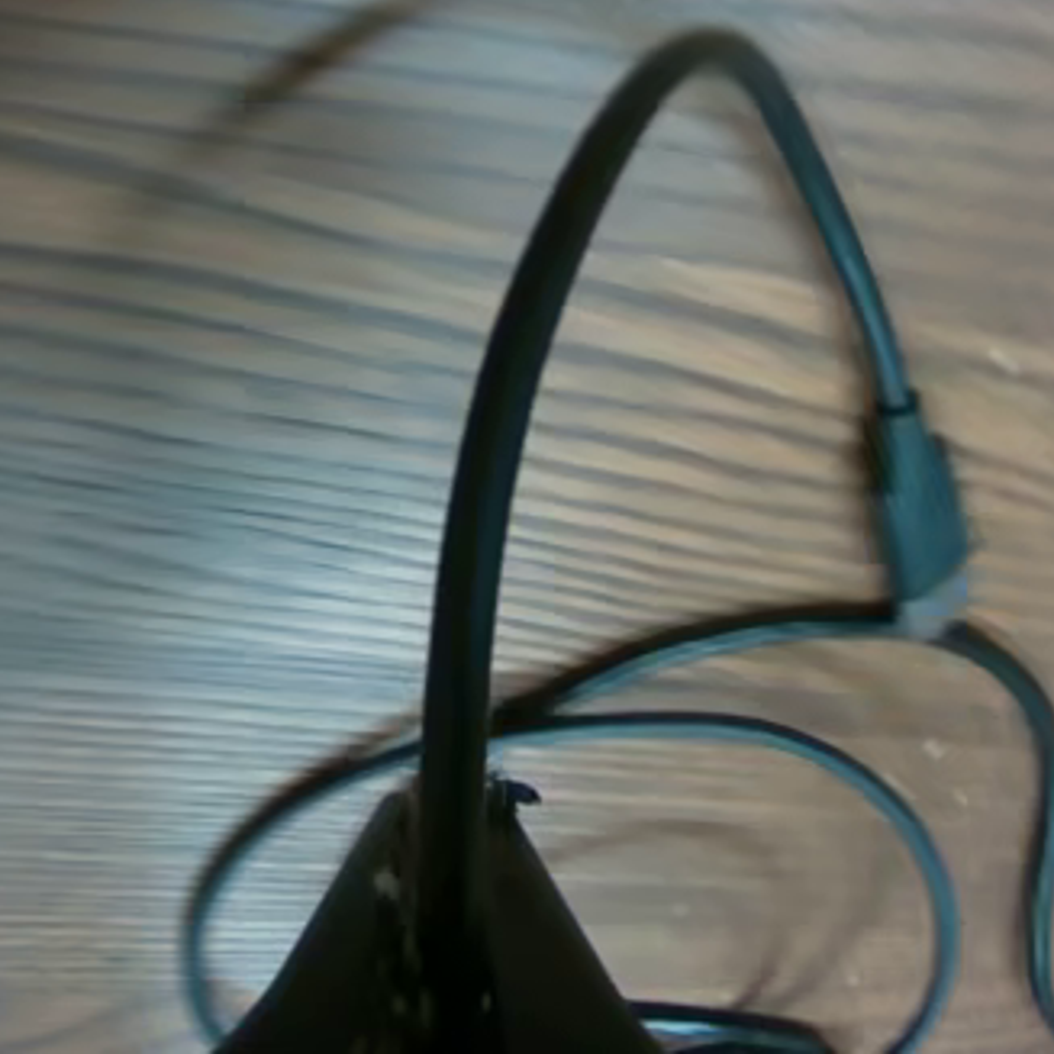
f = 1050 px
Set the gripper width for the plug @ (913,488): how wide is it? Tell me briefly.
About 0.6 inches, judging by the image.

